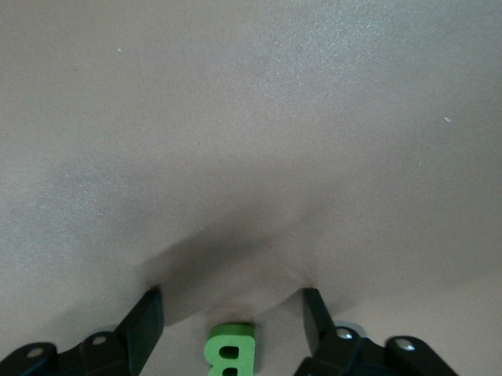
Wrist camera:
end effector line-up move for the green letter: left 1 mm, down 21 mm
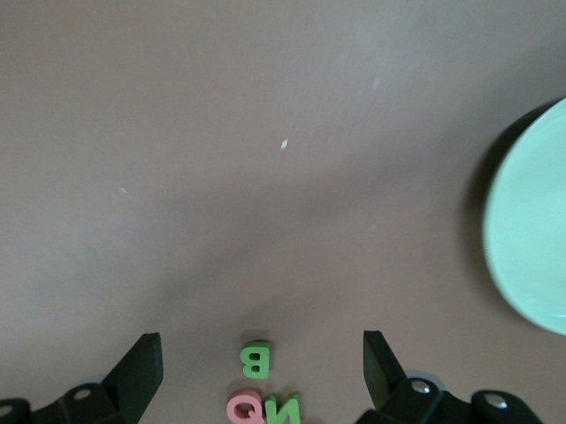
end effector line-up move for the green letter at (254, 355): left 15 mm, down 81 mm
